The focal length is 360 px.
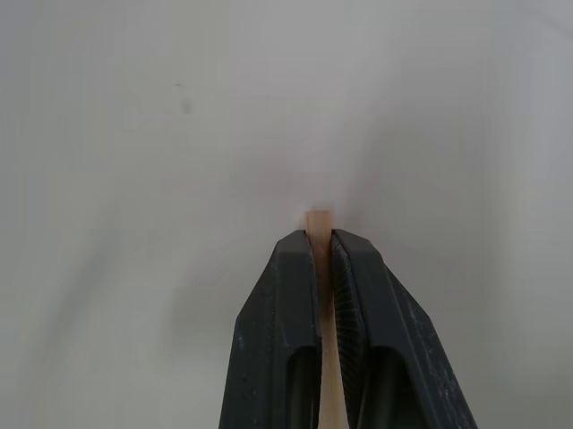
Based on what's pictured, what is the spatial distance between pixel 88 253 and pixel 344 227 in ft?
0.26

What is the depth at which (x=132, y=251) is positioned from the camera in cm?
10.6

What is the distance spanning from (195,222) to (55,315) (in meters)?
0.05

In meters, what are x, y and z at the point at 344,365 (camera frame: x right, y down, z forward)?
(0.012, 0.031, 0.073)

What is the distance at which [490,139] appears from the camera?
118 mm

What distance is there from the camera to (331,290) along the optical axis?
3.57 inches

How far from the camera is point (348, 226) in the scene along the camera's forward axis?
10.9 cm

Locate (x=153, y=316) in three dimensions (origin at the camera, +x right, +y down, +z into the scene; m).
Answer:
(-0.039, 0.030, 0.103)

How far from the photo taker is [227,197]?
0.11 metres

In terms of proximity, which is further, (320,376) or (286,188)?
(286,188)

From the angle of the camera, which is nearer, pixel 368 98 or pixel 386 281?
pixel 386 281

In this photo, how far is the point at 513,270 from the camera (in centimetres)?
11.1

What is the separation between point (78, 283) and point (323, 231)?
7.5 cm

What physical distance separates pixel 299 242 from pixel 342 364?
0.03 meters

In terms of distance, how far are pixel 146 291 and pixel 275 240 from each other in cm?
4.1

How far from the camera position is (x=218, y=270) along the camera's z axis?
105 mm

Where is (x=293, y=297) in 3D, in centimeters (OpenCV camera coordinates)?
(0.1, 1.5, 6.7)

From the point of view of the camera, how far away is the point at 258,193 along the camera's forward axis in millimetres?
109

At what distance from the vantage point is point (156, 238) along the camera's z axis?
0.11 metres

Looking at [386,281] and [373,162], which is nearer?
[386,281]

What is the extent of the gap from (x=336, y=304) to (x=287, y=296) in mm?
21
